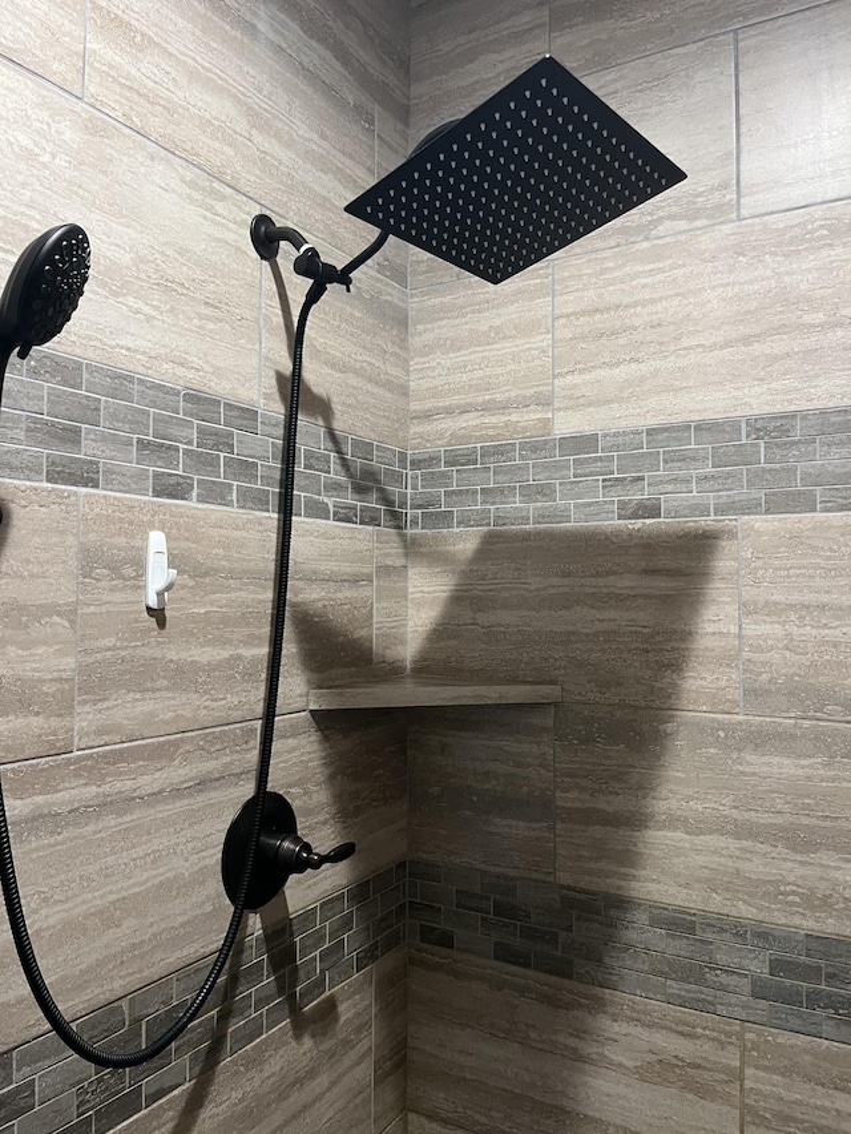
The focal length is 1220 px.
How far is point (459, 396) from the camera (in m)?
1.710
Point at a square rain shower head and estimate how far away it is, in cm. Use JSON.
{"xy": [519, 176], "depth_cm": 122.5}
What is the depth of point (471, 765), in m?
1.676
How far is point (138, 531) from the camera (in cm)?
127.3
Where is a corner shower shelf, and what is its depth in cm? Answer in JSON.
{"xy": [432, 693], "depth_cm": 149.1}
